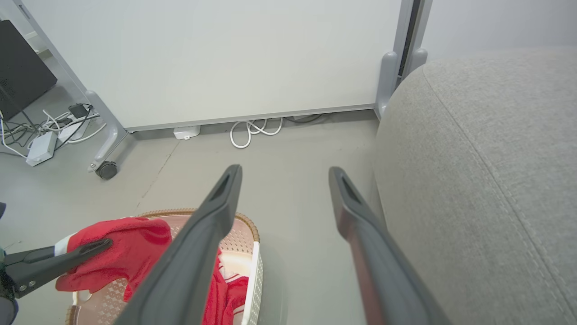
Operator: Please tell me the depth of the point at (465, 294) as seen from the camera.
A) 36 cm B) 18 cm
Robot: B
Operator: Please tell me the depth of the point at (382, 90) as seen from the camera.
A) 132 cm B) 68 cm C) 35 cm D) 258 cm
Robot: B
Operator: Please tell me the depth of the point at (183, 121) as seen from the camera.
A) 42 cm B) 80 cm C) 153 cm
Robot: B
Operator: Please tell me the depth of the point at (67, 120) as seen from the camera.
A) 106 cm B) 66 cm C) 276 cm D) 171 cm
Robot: A
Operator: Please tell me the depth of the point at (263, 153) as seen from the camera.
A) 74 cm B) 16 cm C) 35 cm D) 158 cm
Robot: A
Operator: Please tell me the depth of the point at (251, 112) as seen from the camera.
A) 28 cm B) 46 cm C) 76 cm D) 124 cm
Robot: C
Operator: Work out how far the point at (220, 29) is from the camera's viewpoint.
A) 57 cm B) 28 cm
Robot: A
